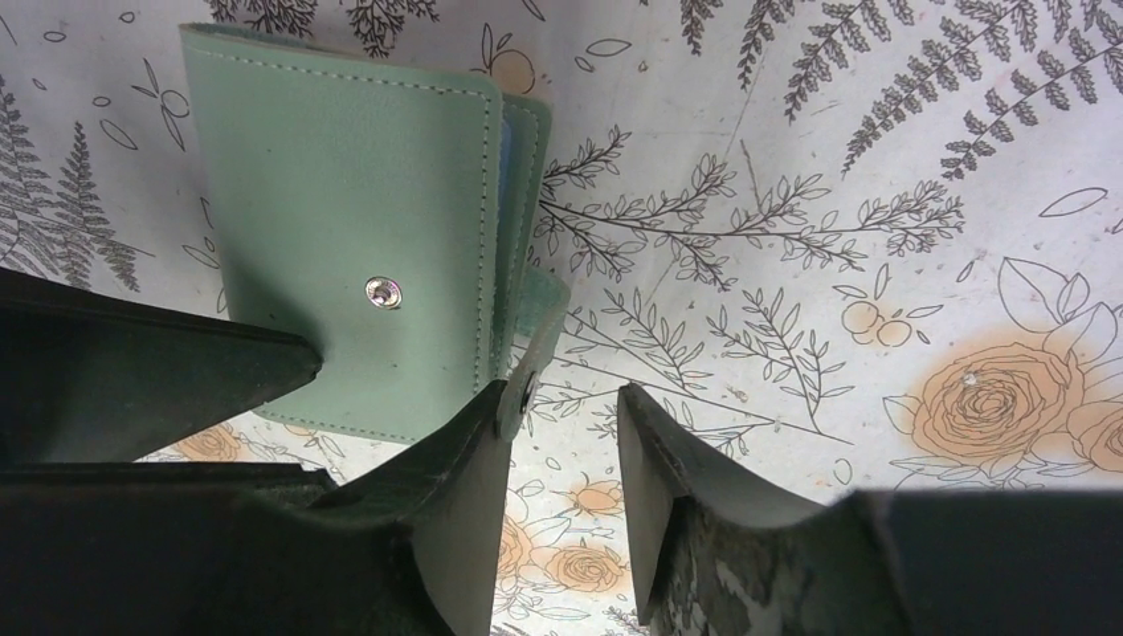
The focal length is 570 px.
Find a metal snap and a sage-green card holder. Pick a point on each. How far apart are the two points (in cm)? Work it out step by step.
Metal snap: pixel (384, 292), depth ~ 13.8 cm
Sage-green card holder: pixel (372, 228), depth ~ 12.9 cm
Difference in the image plane ~ 1.4 cm
Depth difference = 13.8 - 12.9 = 0.9 cm
Total distance = sqrt(difference in the image plane**2 + depth difference**2) = sqrt(1.4**2 + 0.9**2) = 1.7 cm
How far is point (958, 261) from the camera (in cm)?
13.7
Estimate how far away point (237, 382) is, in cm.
14.2
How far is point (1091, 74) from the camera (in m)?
0.114
